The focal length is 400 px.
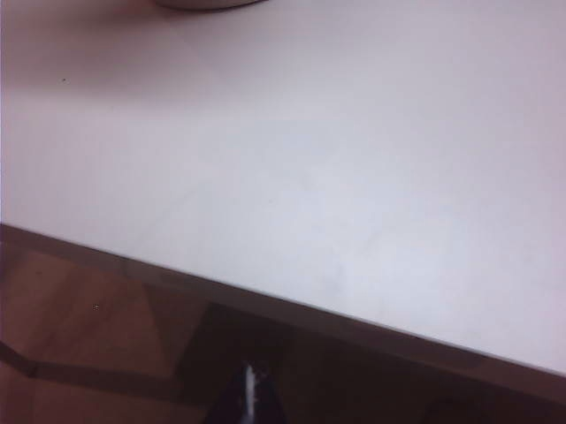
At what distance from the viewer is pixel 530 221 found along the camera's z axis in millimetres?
201

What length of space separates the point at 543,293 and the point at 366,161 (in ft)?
0.369

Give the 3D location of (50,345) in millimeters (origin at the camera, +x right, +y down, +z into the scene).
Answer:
(-604, 344, 1028)

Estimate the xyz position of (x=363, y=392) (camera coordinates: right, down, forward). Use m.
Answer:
(0.162, 0.393, 0.873)

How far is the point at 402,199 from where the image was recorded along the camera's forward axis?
0.717 feet

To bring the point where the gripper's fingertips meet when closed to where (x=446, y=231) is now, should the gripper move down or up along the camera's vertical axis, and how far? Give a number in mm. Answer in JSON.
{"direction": "up", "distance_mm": 27}

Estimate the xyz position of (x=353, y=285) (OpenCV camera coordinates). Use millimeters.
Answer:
(30, 35, 187)

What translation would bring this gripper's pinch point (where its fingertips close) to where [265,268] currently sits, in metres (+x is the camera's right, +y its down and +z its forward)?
(-0.002, -0.009, 0.102)

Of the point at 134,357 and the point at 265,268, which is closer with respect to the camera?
the point at 265,268

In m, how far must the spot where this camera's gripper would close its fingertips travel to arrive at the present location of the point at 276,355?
0.904

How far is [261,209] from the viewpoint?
0.223 metres

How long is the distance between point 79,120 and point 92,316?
3.039ft

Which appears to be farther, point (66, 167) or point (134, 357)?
point (134, 357)

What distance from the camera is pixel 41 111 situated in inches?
12.24

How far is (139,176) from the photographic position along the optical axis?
25.1 cm

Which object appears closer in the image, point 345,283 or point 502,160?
point 345,283

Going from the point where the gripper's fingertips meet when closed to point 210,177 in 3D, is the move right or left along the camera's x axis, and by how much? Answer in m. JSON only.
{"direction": "left", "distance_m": 0.038}

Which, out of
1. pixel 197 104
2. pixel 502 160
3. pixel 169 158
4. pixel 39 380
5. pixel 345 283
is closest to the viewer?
pixel 345 283

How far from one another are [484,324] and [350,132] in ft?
0.457

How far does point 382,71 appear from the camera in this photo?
30.3 cm

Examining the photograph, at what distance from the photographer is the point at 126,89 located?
12.58 inches

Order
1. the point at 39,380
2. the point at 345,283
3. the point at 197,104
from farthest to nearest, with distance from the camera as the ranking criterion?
the point at 39,380 > the point at 197,104 > the point at 345,283

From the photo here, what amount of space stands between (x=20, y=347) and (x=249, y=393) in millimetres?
1207

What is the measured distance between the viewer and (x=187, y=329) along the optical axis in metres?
1.021

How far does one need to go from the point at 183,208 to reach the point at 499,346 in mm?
169

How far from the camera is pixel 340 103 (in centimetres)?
28.1

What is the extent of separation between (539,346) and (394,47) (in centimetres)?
24.7
